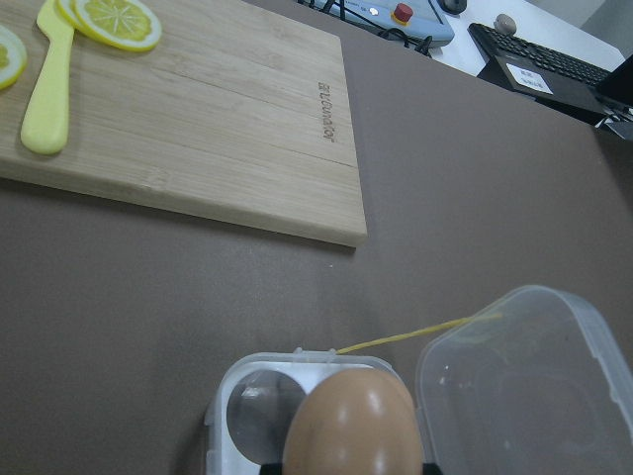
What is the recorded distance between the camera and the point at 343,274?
314mm

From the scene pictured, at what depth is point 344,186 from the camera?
13.30 inches

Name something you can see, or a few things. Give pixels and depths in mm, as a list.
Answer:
- board [197, 130]: 308 mm
- egg [351, 427]: 143 mm

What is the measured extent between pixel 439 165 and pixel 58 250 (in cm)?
32.3

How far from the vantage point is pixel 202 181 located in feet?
0.940

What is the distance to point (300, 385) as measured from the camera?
225 millimetres

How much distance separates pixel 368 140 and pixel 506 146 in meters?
0.190

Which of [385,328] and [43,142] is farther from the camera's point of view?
[385,328]

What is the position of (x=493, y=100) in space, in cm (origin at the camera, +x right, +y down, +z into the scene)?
(21.2, -16.8, 55.4)

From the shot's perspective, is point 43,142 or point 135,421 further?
point 43,142

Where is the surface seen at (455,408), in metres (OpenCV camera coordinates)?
(0.088, 0.106, 0.291)

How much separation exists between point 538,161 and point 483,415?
330 mm

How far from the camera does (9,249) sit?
233 mm

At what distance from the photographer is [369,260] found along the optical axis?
0.330 meters

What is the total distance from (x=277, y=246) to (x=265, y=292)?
0.036 m

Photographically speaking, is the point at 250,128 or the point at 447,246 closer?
the point at 250,128

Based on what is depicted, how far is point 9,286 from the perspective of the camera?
224 millimetres

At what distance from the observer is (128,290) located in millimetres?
247
